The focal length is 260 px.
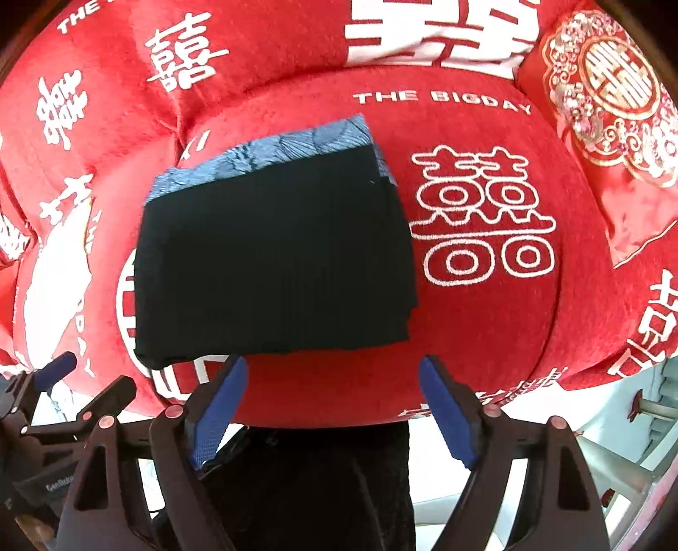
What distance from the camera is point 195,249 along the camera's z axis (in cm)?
20.7

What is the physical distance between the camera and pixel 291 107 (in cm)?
33.0

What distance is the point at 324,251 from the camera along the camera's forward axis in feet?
0.622

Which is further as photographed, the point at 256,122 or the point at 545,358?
the point at 256,122

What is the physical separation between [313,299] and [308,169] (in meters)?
0.104

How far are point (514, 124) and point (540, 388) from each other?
390 mm

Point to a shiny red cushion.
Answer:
(606, 93)

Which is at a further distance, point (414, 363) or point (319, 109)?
point (319, 109)

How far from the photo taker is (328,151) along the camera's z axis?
0.189m

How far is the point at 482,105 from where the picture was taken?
27.8 centimetres

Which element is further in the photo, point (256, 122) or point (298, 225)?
point (256, 122)

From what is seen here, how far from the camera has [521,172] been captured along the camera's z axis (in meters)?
0.241

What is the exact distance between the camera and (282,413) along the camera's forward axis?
10.71 inches

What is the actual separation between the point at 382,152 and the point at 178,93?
369mm

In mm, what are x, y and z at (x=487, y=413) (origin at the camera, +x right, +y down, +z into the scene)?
(52, 42, 68)

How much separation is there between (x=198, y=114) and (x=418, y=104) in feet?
1.278

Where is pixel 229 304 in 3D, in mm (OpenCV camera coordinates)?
(-84, 14, 199)

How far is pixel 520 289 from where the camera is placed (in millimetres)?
222
